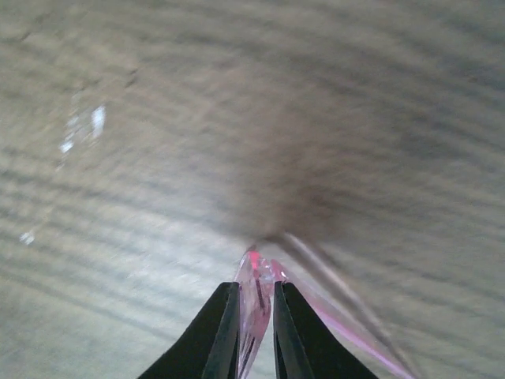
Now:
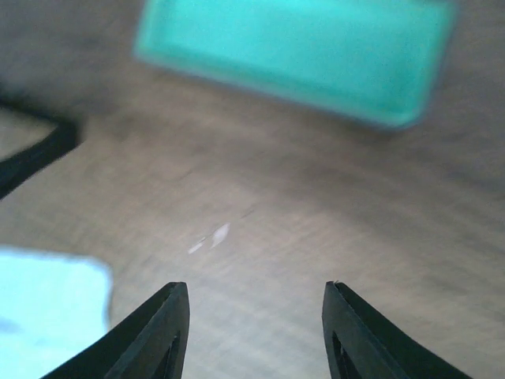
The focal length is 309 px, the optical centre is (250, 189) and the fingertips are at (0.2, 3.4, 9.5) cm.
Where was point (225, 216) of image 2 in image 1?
[103, 88]
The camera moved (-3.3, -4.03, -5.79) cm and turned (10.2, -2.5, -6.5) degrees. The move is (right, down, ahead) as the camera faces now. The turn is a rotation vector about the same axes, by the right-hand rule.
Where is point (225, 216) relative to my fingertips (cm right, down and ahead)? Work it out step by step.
Match in image 1: (103, 88)
Lens distortion: small
With the camera's turn undone = (103, 88) rotated by (-10.2, 2.5, 6.5) degrees = (134, 133)
Shift in x = 134 − 225 = -91 px
Pixels from centre = 134 − 250 = -116 px
Depth = (focal length × move right − pixels from centre × move ahead) ÷ shift = (309 × (-3.3) − (-116) × (-5.79)) ÷ (-91) = (-1019.7 − 671.64) ÷ (-91) = -1691.34 ÷ (-91) = 18.6 cm
Right of the camera = (x − centre x) × depth ÷ focal length = (225 − 250) × 18.6 ÷ 309 = -1.5 cm
Down from the camera = (y − centre y) × depth ÷ focal length = (216 − 189) × 18.6 ÷ 309 = 1.6 cm
From the fingertips = (right, down, depth) − fingertips = (-1.5, 1.6, 18.6) − (0.2, 3.4, 9.5) = (-1.7, -1.8, 9.1) cm
Would the fingertips close on that exact spot? no
